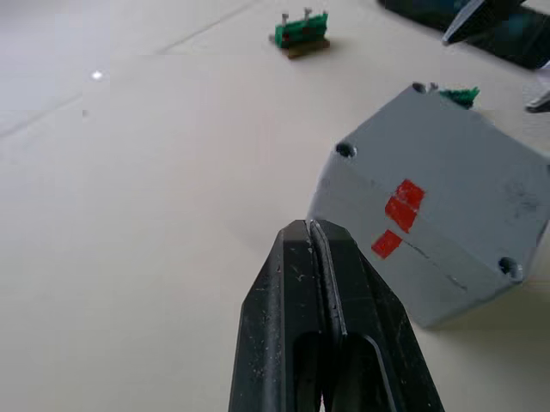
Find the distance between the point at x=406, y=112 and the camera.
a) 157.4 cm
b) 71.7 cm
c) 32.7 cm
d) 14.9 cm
d
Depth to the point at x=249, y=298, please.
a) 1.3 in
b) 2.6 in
b
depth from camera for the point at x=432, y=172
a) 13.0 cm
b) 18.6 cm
a
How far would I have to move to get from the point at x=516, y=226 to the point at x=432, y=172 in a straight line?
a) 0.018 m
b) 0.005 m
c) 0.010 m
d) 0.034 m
d
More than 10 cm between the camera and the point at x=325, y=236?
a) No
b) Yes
a
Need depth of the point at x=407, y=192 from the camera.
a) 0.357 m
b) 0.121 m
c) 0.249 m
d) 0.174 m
b
